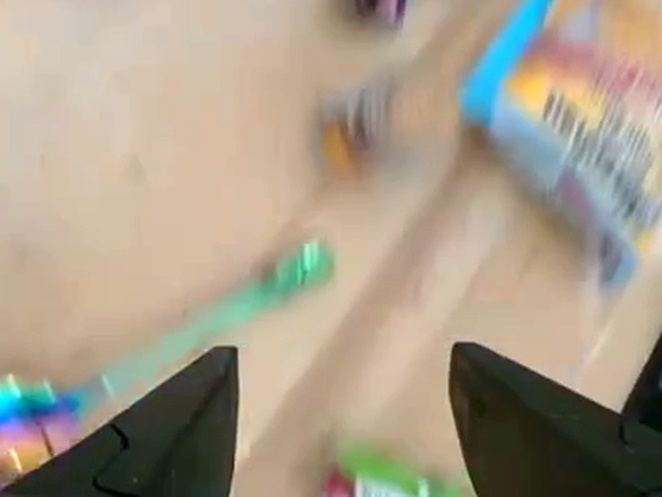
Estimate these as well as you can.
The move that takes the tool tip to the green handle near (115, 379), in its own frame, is 0.075 m left, 0.067 m down and 0.104 m forward.
